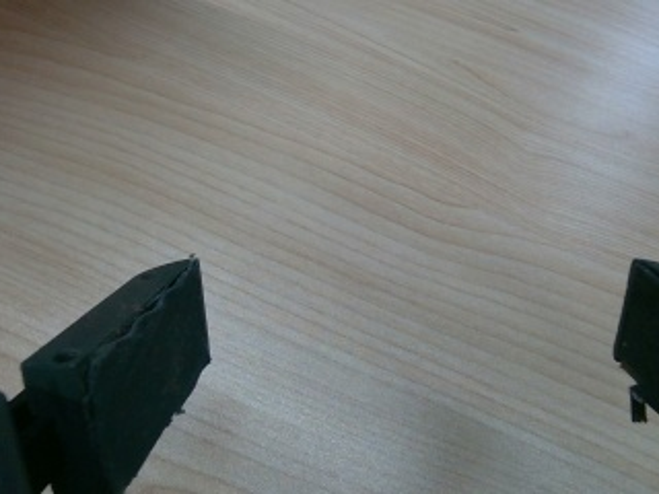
Q1. Depth of pixel 557,58 from the viewer?
(1) 25.6 cm
(2) 5.5 cm
(3) 11.9 cm
A1. (1) 25.6 cm

Q2. Is the distance from the camera to pixel 54,128 smaller than the distance from the camera to pixel 1,330?
(1) Yes
(2) No
A2. (2) No

Q3. what depth is pixel 470,159 at
(1) 20.1 cm
(2) 41.2 cm
A3. (1) 20.1 cm

Q4. Identify the one closer to the camera: pixel 534,36 or pixel 396,186.
(1) pixel 534,36
(2) pixel 396,186
A4. (2) pixel 396,186

Q5. Less than 40 cm from the camera: is that where pixel 355,299 is?
(1) Yes
(2) No
A5. (1) Yes

Q6. I need the actual distance from pixel 557,58 to pixel 396,186, not the on-screen one.
(1) 28.5 cm
(2) 15.6 cm
A6. (2) 15.6 cm

